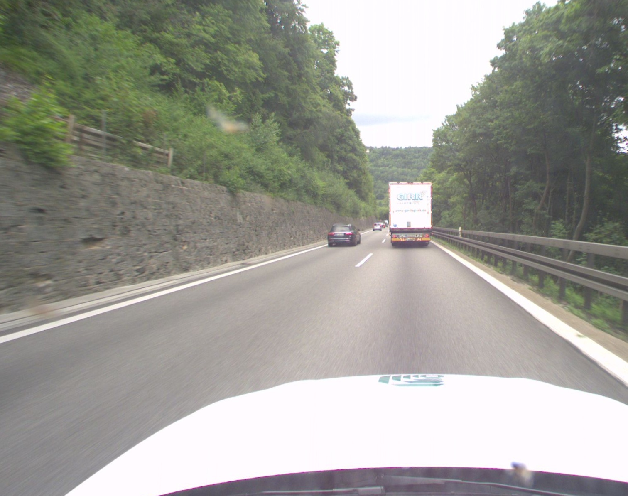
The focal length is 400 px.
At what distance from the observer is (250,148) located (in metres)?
23.8

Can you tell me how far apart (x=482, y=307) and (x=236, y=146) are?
16512mm

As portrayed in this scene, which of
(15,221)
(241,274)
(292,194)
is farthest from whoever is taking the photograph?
(292,194)

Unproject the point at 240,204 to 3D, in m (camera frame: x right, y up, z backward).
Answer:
(-3.03, 1.95, -18.97)

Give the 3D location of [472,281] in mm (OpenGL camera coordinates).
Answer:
(3935, -847, -9495)

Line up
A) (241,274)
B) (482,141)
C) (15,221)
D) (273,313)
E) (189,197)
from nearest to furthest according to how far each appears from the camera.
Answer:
1. (273,313)
2. (15,221)
3. (241,274)
4. (189,197)
5. (482,141)

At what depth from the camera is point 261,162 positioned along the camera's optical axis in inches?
907

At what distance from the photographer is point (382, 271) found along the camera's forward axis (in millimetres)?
12356

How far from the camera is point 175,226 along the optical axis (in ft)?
44.4

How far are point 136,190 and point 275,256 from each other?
8.23 meters

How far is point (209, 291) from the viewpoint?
32.7ft

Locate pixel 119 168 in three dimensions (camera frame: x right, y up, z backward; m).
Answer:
(-4.86, 2.07, -11.83)

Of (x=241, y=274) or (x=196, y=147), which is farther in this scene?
(x=196, y=147)

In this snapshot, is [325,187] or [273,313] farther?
[325,187]

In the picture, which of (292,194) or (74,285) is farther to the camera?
(292,194)

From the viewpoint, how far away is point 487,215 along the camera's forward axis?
32.5 m

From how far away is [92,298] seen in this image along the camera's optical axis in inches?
377

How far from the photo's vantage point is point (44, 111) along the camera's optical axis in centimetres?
945

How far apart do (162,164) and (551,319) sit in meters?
13.6

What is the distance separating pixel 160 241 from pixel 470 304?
910cm

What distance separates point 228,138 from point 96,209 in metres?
11.7

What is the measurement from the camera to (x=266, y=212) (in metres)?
22.1

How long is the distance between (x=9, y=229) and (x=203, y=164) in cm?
888
